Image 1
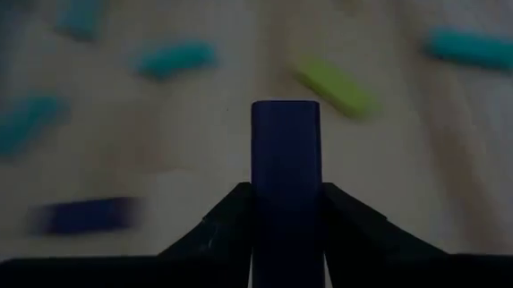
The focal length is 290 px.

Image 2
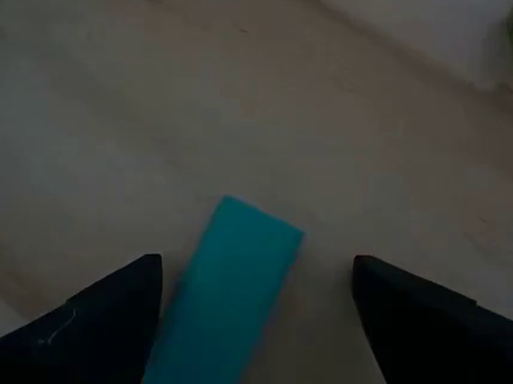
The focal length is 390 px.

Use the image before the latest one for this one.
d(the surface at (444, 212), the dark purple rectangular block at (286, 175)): 19 cm
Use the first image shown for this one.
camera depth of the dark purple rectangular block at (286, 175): 9 cm
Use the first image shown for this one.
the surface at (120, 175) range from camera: 26 cm
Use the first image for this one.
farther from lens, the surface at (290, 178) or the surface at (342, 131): the surface at (342, 131)
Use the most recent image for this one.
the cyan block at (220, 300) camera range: 10 cm
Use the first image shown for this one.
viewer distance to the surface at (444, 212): 22 cm
